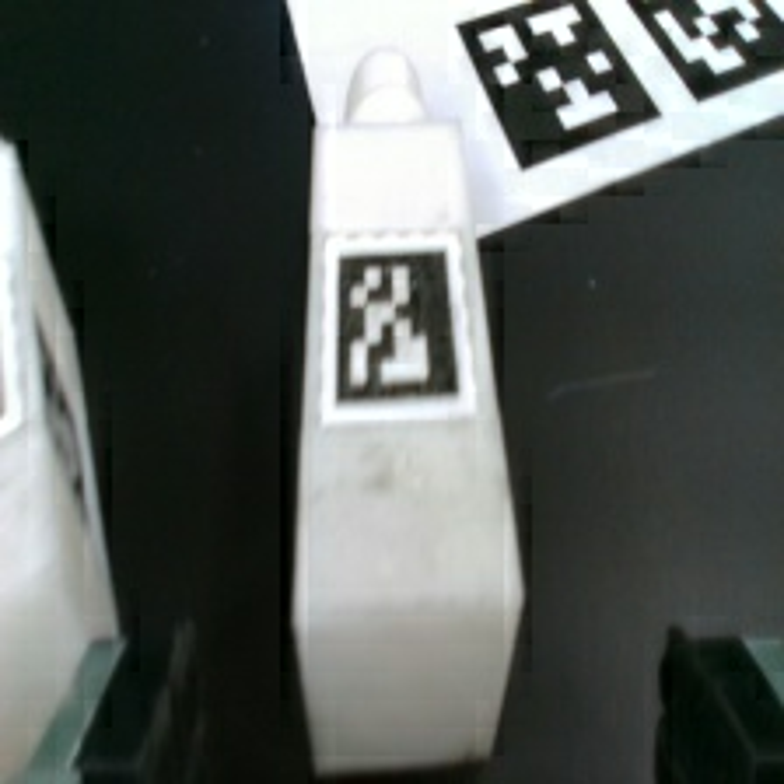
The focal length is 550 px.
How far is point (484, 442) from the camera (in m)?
0.081
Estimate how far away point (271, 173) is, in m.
0.151
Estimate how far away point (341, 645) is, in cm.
7.3
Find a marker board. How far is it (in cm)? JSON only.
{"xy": [596, 78], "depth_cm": 17.2}
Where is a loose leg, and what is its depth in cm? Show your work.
Pixel: (404, 421)
Edges: (306, 413), (498, 413)
Span in the image = 498 - 306 = 192 px
True span: about 2.9 cm
Depth = focal length * true span / span in the image = 550 * 2.9 / 192 = 8.3 cm
